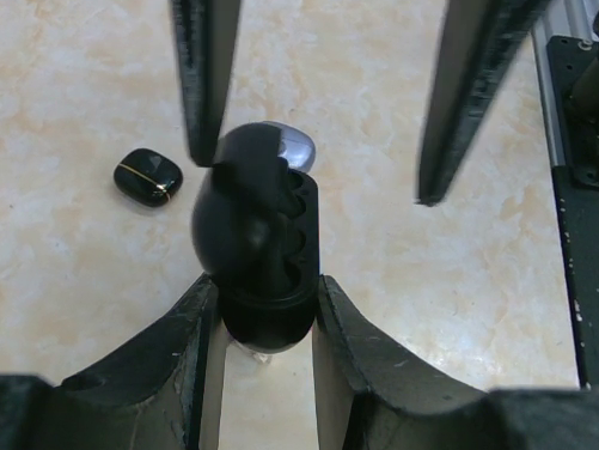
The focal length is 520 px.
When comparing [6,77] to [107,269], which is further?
[6,77]

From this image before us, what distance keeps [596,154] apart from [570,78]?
0.104 metres

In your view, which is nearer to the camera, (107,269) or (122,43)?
(107,269)

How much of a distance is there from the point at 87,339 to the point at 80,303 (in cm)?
2.9

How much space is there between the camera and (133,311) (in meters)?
0.377

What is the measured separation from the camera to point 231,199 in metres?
0.123

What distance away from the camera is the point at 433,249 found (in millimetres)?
436

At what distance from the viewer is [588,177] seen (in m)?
0.484

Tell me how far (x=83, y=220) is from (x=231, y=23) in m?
0.330

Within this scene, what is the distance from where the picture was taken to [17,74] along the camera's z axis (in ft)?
1.559

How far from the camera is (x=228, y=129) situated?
0.472 meters

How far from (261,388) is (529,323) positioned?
0.706 feet

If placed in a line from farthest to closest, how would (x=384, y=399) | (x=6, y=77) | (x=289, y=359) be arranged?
(x=6, y=77), (x=289, y=359), (x=384, y=399)

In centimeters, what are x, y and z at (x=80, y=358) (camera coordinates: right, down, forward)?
(-15.5, 9.4, 35.6)

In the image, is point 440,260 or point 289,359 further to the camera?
point 440,260

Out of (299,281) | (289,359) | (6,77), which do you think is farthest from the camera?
(6,77)

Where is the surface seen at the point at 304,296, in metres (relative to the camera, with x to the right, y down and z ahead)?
(0.001, 0.016, 0.119)

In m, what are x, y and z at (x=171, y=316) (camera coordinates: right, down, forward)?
(-0.027, 0.019, 0.105)

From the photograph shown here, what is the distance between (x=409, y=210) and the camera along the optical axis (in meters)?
0.453

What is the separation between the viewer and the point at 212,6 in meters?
0.104

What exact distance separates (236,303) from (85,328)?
0.294m

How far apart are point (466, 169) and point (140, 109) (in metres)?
0.307

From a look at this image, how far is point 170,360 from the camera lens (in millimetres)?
84
